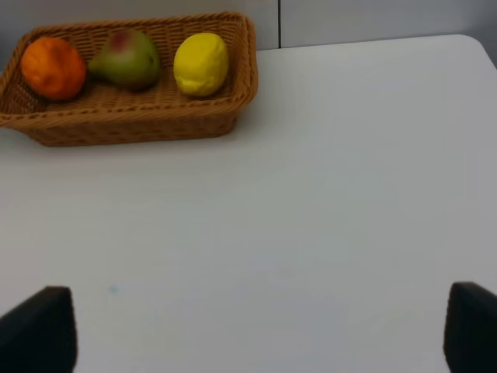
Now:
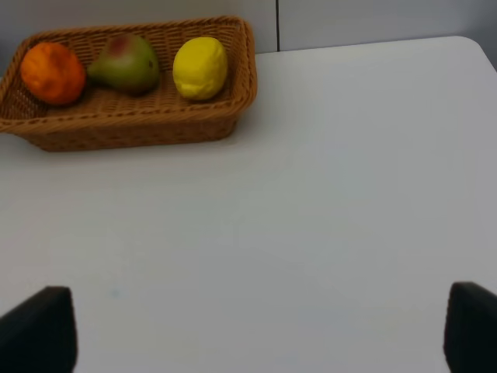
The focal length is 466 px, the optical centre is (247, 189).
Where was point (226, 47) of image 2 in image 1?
[227, 44]
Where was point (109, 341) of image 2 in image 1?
[106, 337]
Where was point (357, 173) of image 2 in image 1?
[357, 171]
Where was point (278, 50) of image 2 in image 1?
[279, 46]
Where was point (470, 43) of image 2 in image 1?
[472, 42]
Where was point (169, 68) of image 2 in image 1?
[170, 64]
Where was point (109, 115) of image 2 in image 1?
[109, 110]
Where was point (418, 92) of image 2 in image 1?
[420, 91]
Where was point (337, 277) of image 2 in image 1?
[336, 275]
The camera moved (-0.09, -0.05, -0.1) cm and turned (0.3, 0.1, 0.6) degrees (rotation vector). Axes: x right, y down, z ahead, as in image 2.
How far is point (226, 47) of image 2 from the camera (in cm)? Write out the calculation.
Match in image 1: (227, 44)
Lens distortion: small
With the camera's turn undone = (227, 44) rotated by (-0.3, -0.1, -0.6) degrees = (225, 47)
Disparity in x = 225 − 226 = -1 px, too small to triangulate
Estimated depth ≈ 62.4 cm
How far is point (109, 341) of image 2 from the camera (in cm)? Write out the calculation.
Match in image 1: (106, 337)
Lens distortion: small
With the camera's turn undone = (106, 337) rotated by (-0.3, -0.1, -0.6) degrees = (106, 341)
Disparity in x = 106 − 109 = -3 px, too small to triangulate
Estimated depth ≈ 39.6 cm
